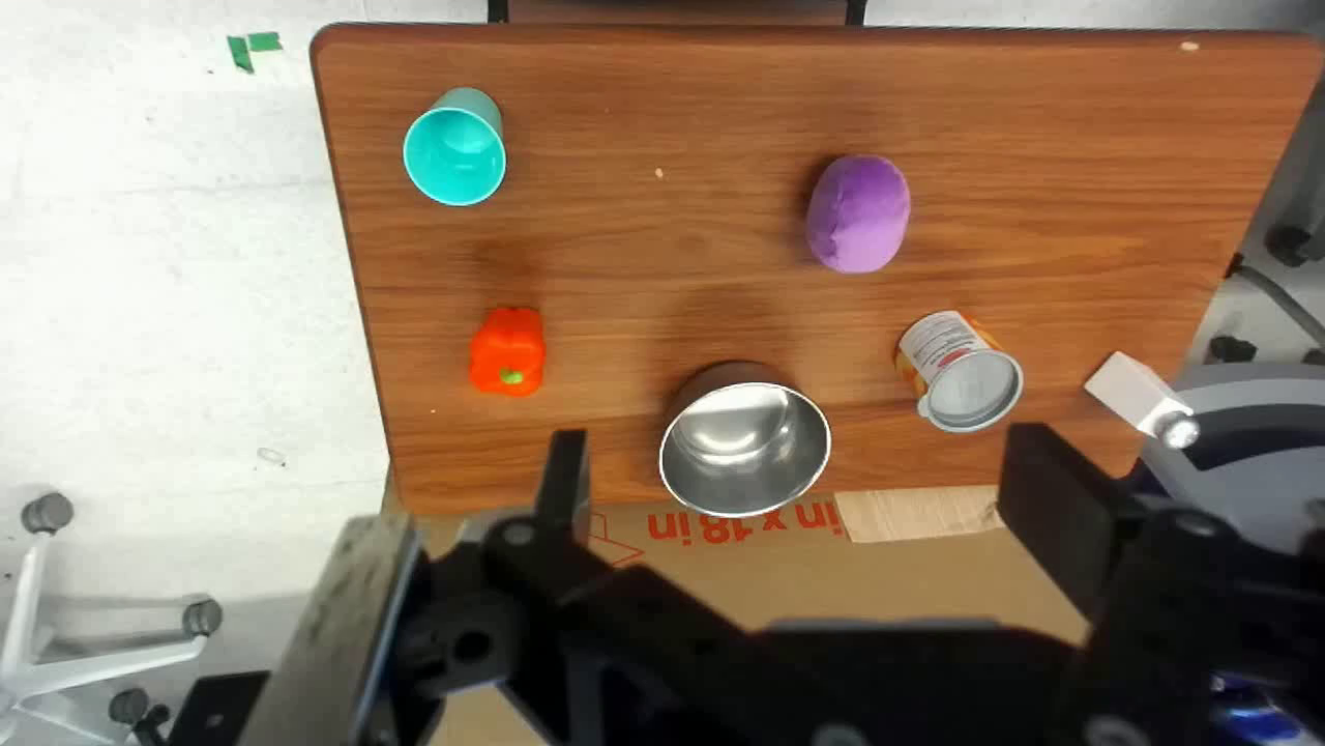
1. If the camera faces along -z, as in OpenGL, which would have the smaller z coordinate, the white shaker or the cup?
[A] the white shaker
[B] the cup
[A]
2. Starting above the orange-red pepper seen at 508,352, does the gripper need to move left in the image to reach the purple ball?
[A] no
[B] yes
[A]
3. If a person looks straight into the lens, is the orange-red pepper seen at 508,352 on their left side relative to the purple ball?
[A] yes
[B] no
[B]
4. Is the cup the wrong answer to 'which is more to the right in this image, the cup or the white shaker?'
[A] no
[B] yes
[B]
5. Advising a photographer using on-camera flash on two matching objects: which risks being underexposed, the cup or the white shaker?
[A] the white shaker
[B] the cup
[A]
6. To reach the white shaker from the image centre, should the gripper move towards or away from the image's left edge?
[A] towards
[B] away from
[B]
